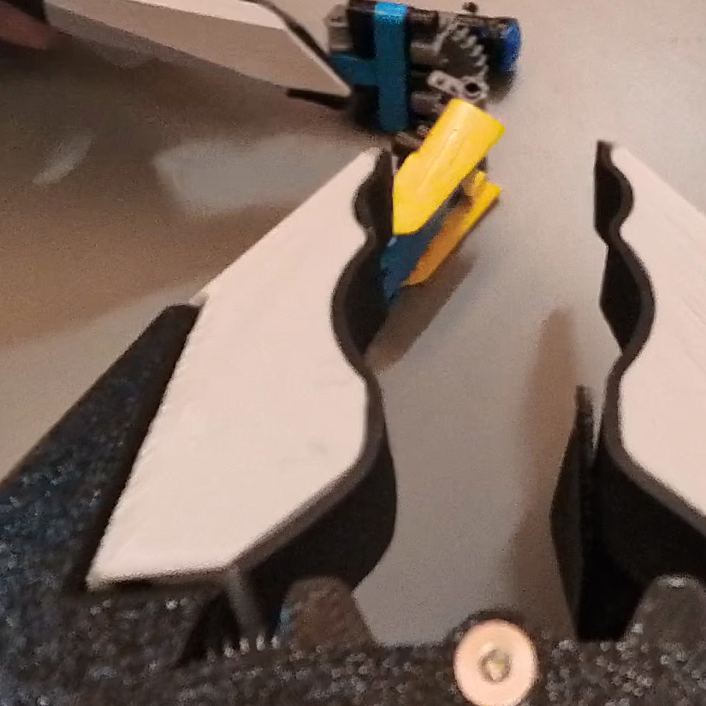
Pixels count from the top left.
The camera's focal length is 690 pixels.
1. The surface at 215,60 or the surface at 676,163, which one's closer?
The surface at 215,60
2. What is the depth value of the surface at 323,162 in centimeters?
Around 20.3 cm
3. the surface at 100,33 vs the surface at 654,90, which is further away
The surface at 654,90
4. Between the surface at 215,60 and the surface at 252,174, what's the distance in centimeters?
Around 5.4 cm
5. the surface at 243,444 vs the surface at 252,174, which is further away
The surface at 252,174
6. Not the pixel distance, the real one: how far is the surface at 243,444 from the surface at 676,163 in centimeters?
Around 15.5 cm
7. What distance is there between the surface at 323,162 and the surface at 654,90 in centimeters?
Around 10.3 cm
